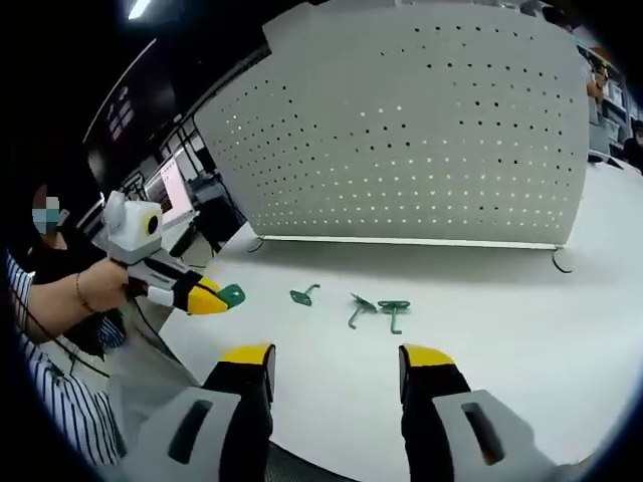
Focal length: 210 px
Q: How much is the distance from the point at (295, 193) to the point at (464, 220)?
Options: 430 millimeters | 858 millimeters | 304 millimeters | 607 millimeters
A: 304 millimeters
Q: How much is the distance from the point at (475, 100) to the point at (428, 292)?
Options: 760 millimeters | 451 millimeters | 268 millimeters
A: 268 millimeters
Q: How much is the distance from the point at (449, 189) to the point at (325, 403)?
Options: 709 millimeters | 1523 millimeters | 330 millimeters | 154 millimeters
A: 330 millimeters
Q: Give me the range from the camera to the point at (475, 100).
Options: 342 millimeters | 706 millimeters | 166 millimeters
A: 166 millimeters
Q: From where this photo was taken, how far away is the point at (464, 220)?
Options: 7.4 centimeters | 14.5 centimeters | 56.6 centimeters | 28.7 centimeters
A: 28.7 centimeters
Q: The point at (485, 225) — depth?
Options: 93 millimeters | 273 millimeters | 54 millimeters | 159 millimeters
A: 273 millimeters
